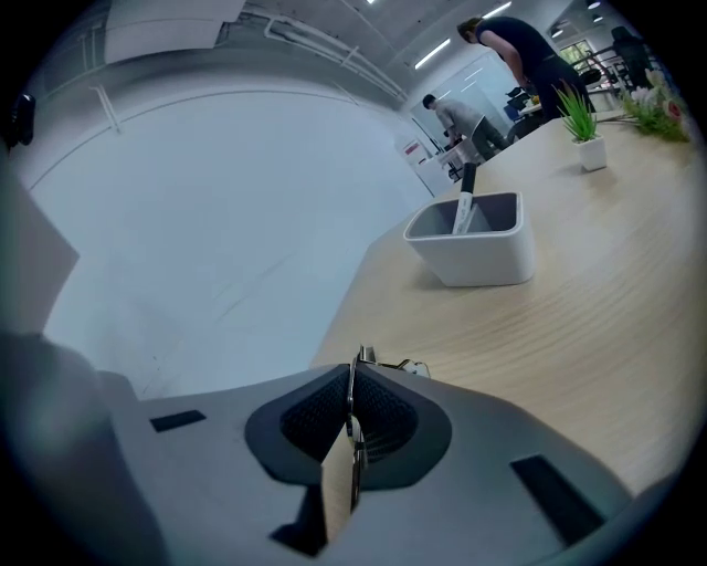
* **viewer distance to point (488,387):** 0.09 m
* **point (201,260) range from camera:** 0.41 m
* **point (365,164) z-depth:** 1.17 m
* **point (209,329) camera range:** 0.38 m
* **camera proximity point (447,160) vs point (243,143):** Point (243,143)
